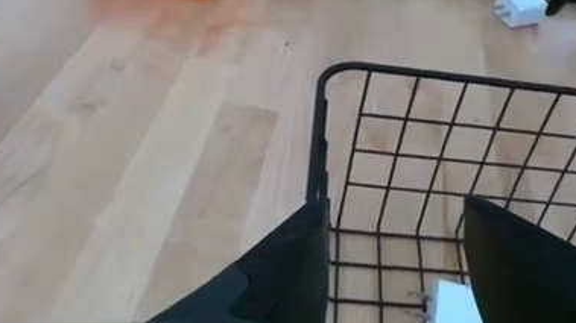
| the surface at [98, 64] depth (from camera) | 44.0 centimeters |
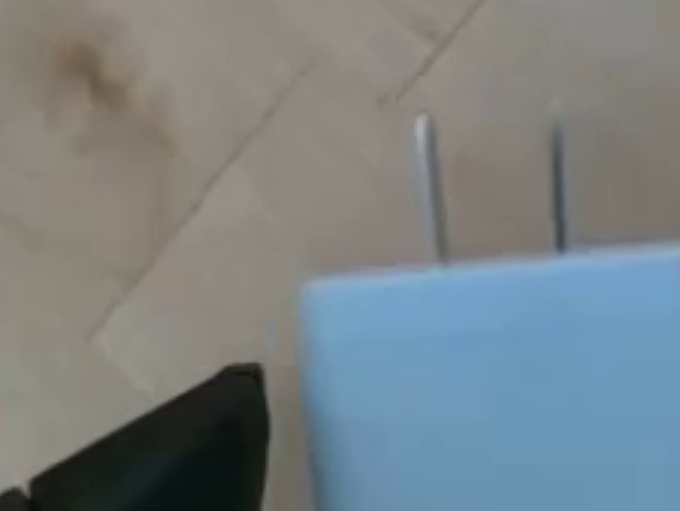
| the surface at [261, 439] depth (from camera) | 10.4 centimeters |
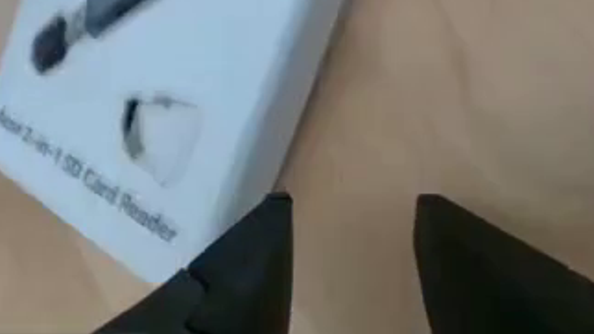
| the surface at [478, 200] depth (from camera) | 10.9 centimeters |
